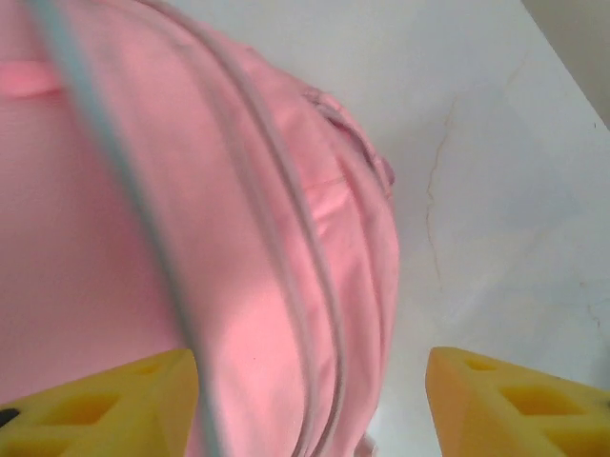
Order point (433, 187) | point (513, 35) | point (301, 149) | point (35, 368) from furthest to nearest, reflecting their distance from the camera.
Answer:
point (513, 35)
point (433, 187)
point (301, 149)
point (35, 368)

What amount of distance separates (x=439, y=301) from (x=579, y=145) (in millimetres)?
268

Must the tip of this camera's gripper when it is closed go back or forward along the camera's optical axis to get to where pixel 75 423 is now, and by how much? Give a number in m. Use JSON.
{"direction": "back", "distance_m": 0.025}

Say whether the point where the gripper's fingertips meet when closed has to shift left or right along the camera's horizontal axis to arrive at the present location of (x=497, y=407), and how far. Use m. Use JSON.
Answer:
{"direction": "right", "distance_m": 0.031}

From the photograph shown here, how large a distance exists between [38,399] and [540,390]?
0.308 ft

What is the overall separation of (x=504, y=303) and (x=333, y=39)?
28.2 centimetres

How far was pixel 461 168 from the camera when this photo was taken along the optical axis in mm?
350

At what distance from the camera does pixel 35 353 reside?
0.114m

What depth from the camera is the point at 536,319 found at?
0.345 meters

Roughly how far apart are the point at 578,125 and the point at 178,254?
0.478m

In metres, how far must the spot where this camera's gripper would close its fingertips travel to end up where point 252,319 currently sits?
0.043

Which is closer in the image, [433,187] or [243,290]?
[243,290]

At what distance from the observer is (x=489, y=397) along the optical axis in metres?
0.066

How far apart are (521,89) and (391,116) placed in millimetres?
178

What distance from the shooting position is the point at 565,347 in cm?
35.0

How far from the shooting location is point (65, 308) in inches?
4.61

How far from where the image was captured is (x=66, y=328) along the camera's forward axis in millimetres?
117

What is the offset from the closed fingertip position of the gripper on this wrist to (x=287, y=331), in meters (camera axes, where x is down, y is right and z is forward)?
(0.004, -0.008, 0.045)

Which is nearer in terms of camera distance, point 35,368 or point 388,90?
point 35,368

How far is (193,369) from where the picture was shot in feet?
0.305

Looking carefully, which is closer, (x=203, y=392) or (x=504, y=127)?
(x=203, y=392)

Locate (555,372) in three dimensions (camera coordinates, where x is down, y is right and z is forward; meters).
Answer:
(0.133, 0.229, 0.340)

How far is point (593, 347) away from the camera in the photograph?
0.362m

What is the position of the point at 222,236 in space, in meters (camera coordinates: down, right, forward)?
(0.003, -0.029, 0.131)

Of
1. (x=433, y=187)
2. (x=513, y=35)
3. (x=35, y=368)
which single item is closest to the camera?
(x=35, y=368)

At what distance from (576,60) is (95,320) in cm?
57.8

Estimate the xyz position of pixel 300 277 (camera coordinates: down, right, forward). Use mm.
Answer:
(20, -2, 150)
